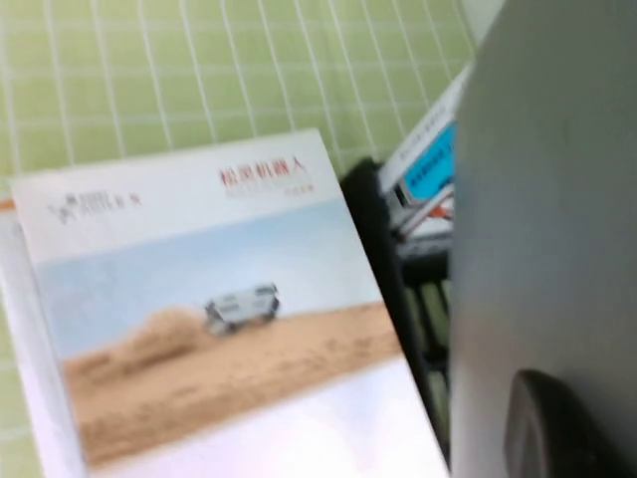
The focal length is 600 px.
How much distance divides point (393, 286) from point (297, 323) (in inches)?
3.29

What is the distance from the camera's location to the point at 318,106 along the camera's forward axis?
0.57 m

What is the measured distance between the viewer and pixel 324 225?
43.8cm

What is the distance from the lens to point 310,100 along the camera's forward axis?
572 millimetres

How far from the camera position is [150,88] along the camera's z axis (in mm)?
509

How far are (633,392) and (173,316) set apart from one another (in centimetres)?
32.3

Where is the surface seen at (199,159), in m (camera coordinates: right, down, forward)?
(-0.077, -0.060, 0.417)

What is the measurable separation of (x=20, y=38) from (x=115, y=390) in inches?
11.81

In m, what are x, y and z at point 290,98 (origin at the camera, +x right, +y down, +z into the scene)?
(-0.019, -0.139, 0.564)

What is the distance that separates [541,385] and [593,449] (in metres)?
0.02

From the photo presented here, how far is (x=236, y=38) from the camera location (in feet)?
1.83

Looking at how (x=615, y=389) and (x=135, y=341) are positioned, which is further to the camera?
(x=135, y=341)

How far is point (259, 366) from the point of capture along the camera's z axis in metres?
0.39

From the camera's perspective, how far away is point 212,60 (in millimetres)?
540

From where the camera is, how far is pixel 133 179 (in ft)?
1.29

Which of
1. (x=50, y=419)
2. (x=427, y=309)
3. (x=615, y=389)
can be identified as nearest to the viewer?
(x=615, y=389)

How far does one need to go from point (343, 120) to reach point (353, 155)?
0.04 meters

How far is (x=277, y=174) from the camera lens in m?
0.44

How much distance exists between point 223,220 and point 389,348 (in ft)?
0.49

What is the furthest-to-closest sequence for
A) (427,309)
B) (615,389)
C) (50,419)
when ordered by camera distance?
(427,309), (50,419), (615,389)

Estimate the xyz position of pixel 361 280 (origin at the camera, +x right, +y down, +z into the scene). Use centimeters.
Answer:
(3.7, 2.5, 43.8)
